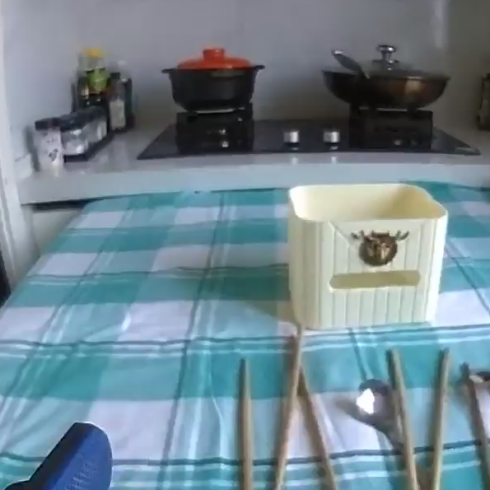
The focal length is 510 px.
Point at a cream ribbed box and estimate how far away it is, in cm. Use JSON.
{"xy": [363, 246], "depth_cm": 50.2}
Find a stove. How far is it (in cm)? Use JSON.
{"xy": [198, 131], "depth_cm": 112.2}
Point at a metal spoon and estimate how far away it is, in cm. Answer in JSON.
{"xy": [372, 406], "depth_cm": 41.3}
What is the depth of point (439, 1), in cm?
133.5
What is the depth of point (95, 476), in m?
0.100
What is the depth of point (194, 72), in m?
1.056
